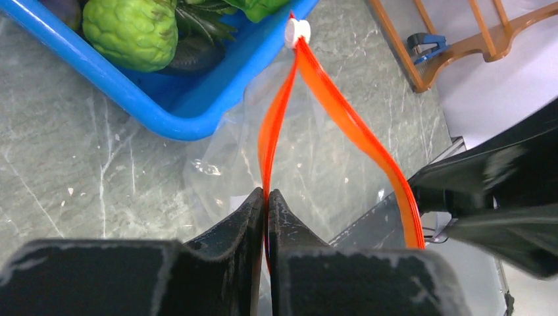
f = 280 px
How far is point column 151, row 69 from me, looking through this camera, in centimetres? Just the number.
24.1
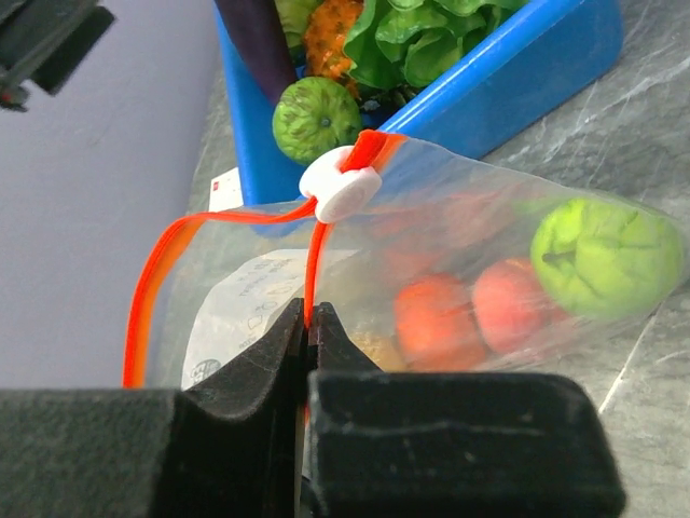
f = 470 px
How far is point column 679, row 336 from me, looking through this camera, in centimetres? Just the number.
27.5
